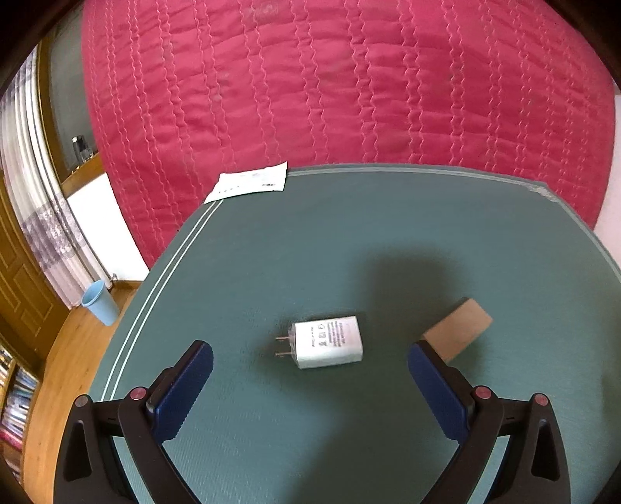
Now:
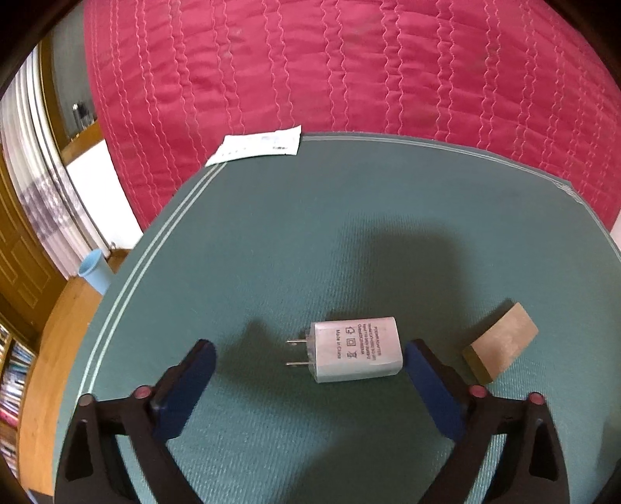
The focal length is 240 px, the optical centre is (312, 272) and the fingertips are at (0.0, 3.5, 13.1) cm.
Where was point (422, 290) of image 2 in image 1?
[387, 295]
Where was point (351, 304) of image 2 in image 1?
[328, 309]
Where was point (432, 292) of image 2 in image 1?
[395, 296]
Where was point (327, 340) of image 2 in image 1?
[304, 335]
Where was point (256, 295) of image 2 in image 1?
[251, 307]
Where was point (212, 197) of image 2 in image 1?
[213, 230]
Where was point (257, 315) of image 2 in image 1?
[252, 322]
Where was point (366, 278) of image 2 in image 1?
[340, 289]
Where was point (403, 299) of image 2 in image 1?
[372, 303]
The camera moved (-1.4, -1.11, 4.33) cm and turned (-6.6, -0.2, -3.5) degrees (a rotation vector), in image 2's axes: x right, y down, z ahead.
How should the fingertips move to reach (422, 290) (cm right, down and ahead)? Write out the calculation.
In image 1: (387, 295)
Lens distortion: too large to triangulate
Depth by eye ≈ 15.3 cm
Right of the camera ≈ 7.6 cm
Down from the camera ≈ 1.2 cm
From the fingertips = (right, down, depth) − fingertips = (7.6, 1.2, 15.3) − (0.0, 3.5, 13.1) = (7.6, -2.3, 2.2) cm
Would closing now pinch that exact spot? no
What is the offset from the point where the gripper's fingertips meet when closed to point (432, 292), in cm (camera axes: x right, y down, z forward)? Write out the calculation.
In image 1: (395, 296)
Lens distortion: too large to triangulate
Depth by eye ≈ 15.1 cm
Right of the camera ≈ 8.3 cm
Down from the camera ≈ 1.4 cm
From the fingertips = (right, down, depth) − fingertips = (8.3, 1.4, 15.1) − (0.0, 3.5, 13.1) = (8.3, -2.1, 2.0) cm
Would closing now pinch that exact spot? no
